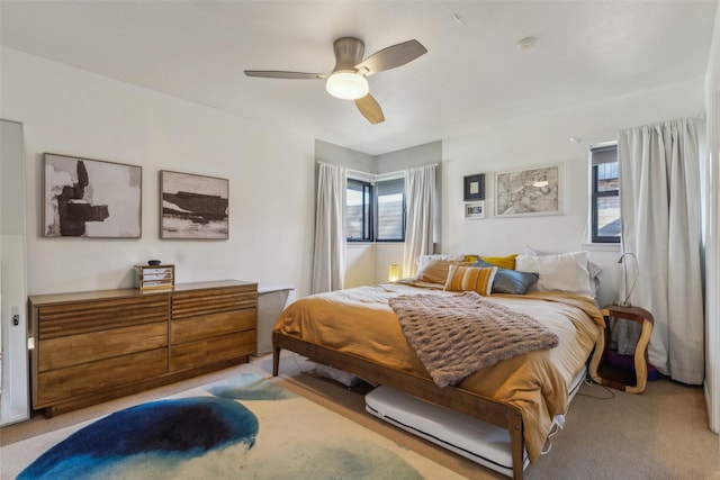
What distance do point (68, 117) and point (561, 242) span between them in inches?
182

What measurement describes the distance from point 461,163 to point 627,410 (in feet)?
9.93

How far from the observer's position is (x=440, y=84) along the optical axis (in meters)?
2.95

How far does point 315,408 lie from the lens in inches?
92.8

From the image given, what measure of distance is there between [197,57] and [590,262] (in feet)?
12.6

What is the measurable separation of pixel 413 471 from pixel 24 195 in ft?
9.87

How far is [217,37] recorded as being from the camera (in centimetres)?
228

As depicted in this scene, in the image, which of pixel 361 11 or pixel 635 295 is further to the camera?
pixel 635 295

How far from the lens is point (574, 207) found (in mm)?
3469

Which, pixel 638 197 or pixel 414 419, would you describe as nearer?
pixel 414 419

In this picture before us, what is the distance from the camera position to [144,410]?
7.54 feet

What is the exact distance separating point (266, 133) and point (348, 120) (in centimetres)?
99

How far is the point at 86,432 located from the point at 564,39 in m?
3.96

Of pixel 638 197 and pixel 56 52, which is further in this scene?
pixel 638 197

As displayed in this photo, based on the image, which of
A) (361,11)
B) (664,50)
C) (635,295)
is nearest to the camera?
(361,11)

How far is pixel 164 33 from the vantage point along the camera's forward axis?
88.3 inches

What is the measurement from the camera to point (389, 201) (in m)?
5.30

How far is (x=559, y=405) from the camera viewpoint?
1.69 metres

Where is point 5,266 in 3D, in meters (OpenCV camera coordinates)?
(-2.31, 0.18, 2.20)

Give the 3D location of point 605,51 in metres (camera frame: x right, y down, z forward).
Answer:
(1.76, -1.36, 2.42)

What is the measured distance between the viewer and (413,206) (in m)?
4.70

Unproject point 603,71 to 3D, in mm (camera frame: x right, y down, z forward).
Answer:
(1956, -1355, 2711)

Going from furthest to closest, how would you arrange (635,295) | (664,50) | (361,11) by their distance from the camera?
(635,295)
(664,50)
(361,11)
